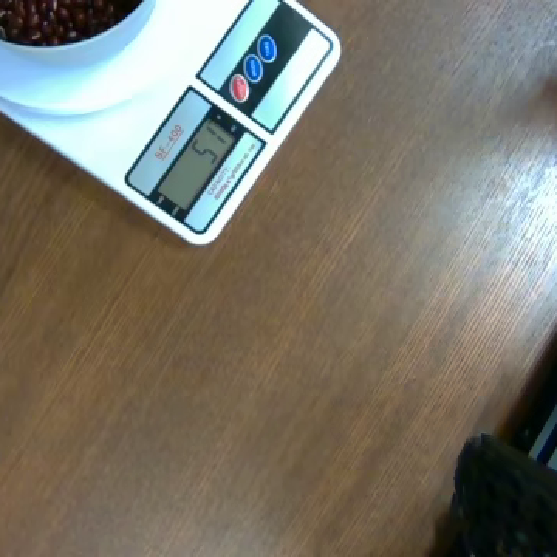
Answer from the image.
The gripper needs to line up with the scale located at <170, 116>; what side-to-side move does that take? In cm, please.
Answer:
3.5 centimetres left
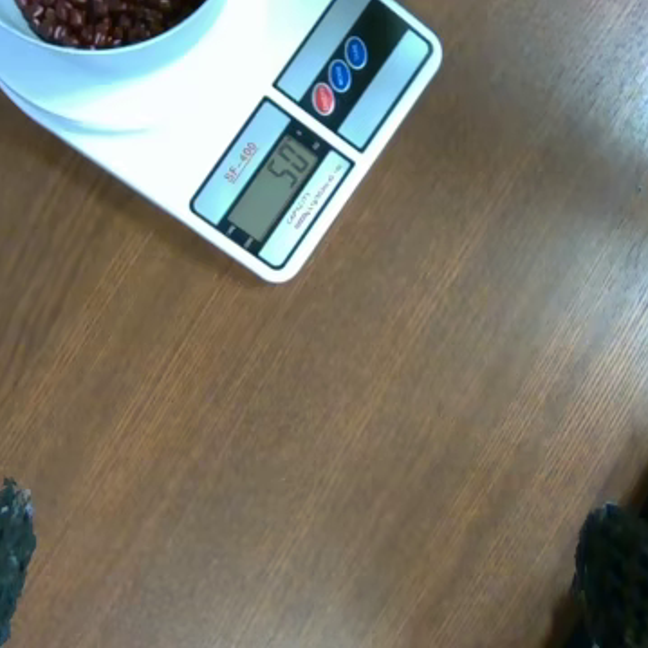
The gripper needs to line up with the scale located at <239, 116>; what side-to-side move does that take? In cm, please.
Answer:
3.7 centimetres left
